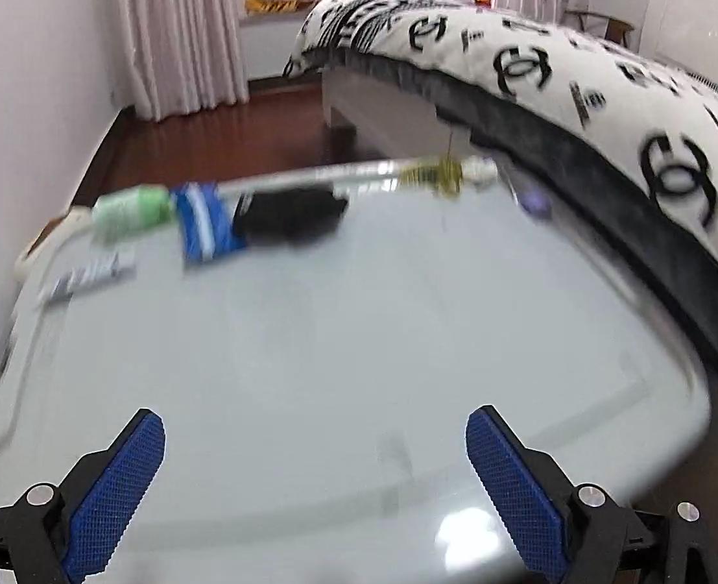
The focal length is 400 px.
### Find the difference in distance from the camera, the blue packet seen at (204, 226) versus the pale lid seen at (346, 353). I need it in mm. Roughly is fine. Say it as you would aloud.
seventy millimetres

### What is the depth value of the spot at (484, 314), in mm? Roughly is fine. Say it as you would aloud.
three hundred thirty-one millimetres

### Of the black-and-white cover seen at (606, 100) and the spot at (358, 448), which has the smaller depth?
the spot at (358, 448)

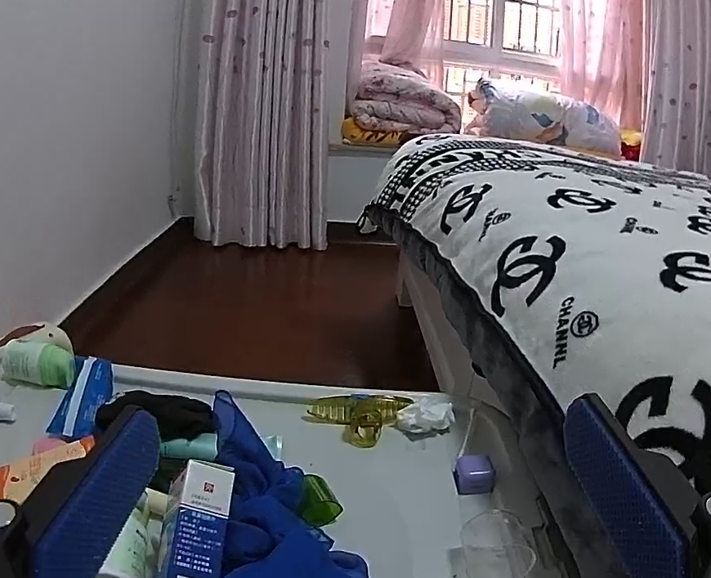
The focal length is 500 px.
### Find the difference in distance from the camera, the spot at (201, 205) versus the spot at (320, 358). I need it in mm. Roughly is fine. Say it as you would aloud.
six hundred eighty-six millimetres

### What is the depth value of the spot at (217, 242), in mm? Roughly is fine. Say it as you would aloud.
two thousand one hundred fifteen millimetres

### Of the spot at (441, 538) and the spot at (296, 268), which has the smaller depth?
the spot at (441, 538)

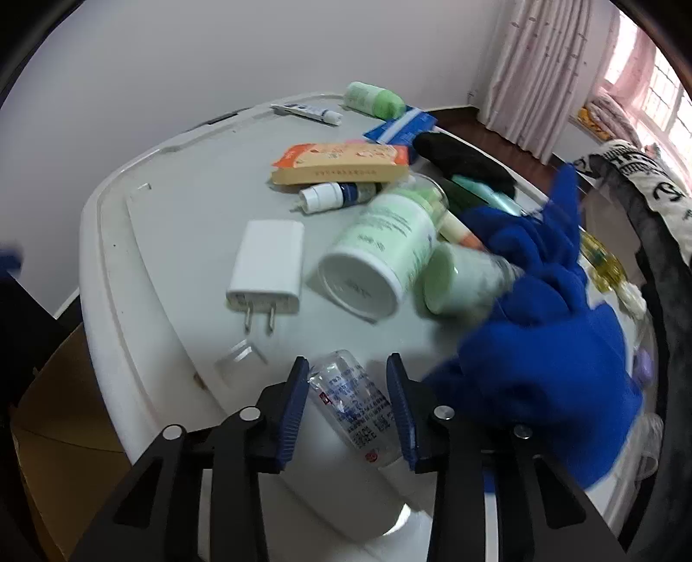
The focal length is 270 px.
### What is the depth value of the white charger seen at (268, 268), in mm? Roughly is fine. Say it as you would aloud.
one hundred thirty-two millimetres

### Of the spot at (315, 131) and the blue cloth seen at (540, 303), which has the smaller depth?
the blue cloth seen at (540, 303)

